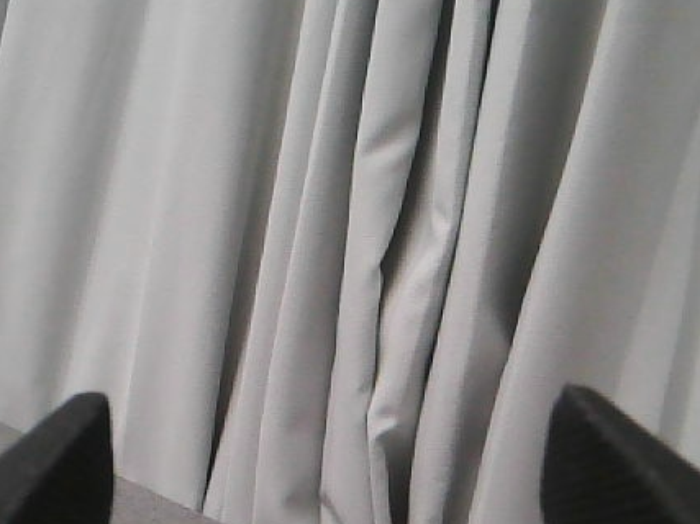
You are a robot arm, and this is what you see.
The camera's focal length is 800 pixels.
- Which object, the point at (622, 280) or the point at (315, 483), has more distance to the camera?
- the point at (315, 483)
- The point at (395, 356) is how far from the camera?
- 0.604 m
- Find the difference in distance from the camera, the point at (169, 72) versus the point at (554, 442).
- 0.638 m
